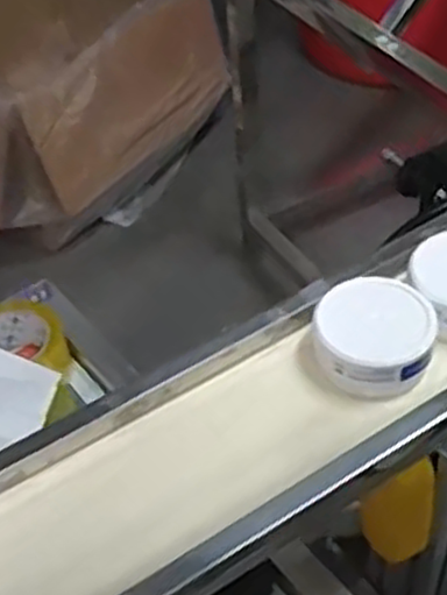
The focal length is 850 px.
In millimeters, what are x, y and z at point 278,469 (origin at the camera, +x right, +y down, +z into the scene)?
(32, 101, 494)

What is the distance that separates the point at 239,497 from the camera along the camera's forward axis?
19.06 inches

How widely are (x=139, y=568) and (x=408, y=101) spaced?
127.4cm

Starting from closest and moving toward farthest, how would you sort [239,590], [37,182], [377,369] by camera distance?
[377,369] < [239,590] < [37,182]

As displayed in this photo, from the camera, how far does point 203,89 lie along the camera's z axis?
5.229ft

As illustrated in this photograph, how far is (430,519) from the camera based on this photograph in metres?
0.72

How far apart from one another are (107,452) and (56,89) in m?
0.96

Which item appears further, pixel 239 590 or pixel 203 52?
pixel 203 52

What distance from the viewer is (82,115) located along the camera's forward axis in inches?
55.99

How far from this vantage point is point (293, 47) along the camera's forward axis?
181.6 cm

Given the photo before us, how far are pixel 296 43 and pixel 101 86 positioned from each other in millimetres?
558

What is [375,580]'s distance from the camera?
92.7cm

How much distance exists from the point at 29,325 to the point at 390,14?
32.38 inches

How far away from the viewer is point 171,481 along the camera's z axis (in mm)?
506

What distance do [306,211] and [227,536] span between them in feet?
3.77

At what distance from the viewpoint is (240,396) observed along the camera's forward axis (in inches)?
21.48

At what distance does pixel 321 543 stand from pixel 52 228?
0.74m

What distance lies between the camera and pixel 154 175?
160.1 cm

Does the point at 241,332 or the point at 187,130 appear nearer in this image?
the point at 241,332

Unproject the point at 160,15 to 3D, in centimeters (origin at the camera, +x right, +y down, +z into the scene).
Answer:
(-11.0, -48.6, 148.0)

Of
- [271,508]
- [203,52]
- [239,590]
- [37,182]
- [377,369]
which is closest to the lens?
[271,508]

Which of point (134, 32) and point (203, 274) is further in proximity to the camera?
point (203, 274)

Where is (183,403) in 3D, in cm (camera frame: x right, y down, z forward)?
(-2.6, 6.8, 54.2)
